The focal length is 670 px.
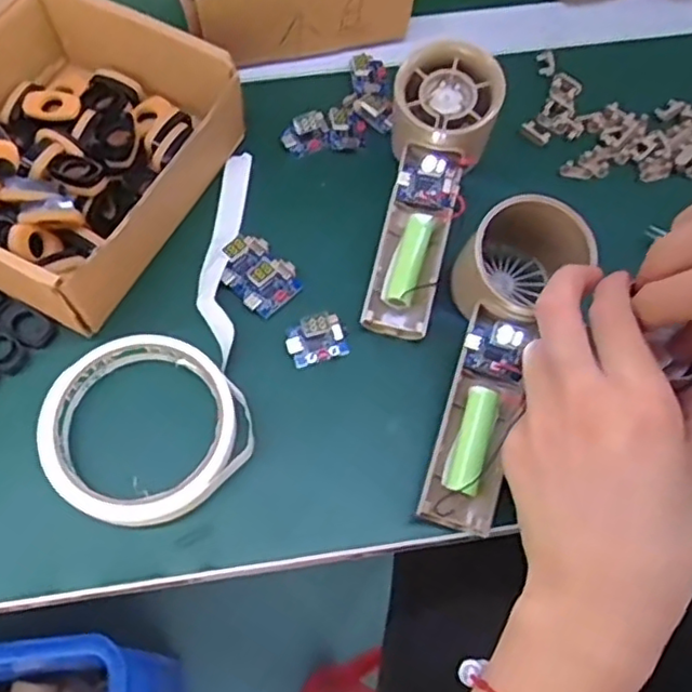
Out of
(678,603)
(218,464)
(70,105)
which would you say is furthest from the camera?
(70,105)

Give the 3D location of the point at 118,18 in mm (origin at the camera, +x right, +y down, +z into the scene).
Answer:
(-133, -190, 384)

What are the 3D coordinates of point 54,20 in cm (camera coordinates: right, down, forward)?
(-18.0, -20.1, 40.5)

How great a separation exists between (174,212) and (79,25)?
150mm

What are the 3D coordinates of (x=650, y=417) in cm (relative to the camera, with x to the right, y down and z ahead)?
(11.6, 2.7, 26.4)

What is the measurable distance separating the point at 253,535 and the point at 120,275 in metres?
0.14

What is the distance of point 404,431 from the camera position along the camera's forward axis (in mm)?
343

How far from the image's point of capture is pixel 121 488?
1.135 feet

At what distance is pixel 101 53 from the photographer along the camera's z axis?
1.350 feet

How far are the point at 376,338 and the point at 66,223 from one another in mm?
177

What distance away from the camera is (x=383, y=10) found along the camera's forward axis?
425 mm

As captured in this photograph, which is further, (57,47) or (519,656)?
(57,47)

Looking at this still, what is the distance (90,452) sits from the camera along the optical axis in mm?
344

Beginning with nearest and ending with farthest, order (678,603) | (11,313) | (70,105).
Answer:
(678,603) < (11,313) < (70,105)

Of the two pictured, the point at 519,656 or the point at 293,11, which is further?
the point at 293,11

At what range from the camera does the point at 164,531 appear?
31.8 centimetres

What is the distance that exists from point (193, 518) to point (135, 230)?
0.472ft

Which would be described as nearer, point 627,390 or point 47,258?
point 627,390

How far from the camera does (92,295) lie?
327 mm

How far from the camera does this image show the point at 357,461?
33.9 centimetres

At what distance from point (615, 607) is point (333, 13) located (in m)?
0.36

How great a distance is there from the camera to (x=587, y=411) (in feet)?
0.89

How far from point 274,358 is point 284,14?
216 millimetres
